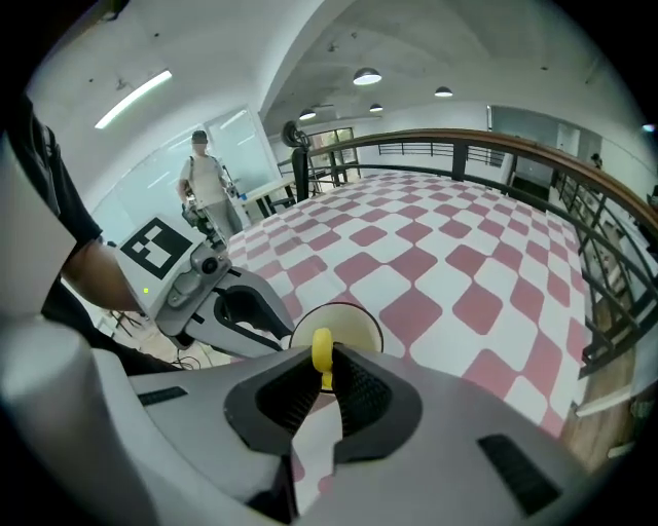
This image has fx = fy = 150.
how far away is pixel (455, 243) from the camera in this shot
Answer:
279 millimeters.
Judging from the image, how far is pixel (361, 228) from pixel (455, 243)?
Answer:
233 millimeters.
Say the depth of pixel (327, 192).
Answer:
735 millimeters.
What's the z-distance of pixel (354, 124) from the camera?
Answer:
4580 millimeters.
